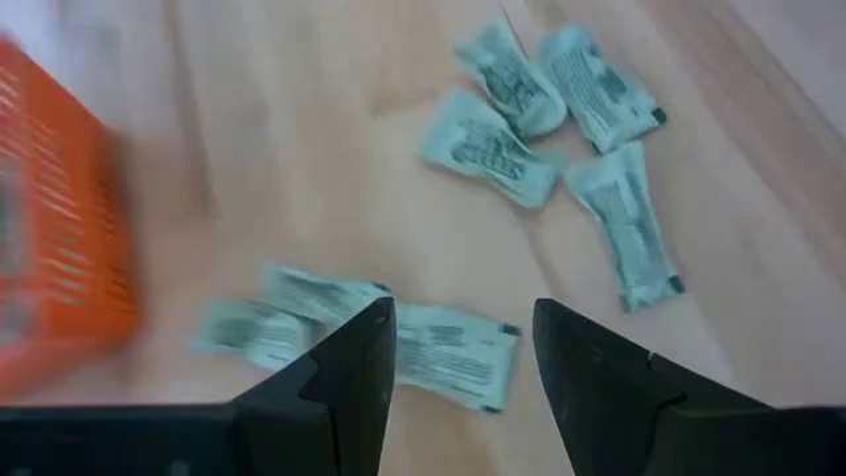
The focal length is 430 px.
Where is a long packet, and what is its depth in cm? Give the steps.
Pixel: (606, 183)
Edge pixels: (601, 158), (658, 300)
Span in pixels = √((658 − 601)² + (300 − 158)²) = 153 px
Actual span ≈ 5.9 cm
Depth = focal length × actual span ÷ span in pixels = 430 × 5.9 ÷ 153 = 16.6 cm
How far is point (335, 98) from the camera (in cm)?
21.1
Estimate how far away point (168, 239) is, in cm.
20.9
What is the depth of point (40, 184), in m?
0.168
